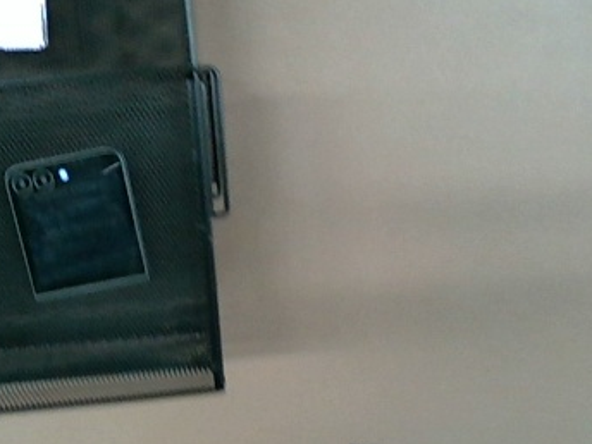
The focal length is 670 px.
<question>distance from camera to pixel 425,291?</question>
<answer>23.1 in</answer>
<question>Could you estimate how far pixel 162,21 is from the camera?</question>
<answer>19.7 in</answer>
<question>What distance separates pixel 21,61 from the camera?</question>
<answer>19.2 in</answer>
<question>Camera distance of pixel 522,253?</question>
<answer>23.3 in</answer>
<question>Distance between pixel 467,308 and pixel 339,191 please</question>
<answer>6.0 in</answer>
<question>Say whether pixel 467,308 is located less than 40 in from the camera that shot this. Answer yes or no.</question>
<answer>yes</answer>
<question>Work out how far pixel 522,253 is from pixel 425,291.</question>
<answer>3.4 in</answer>
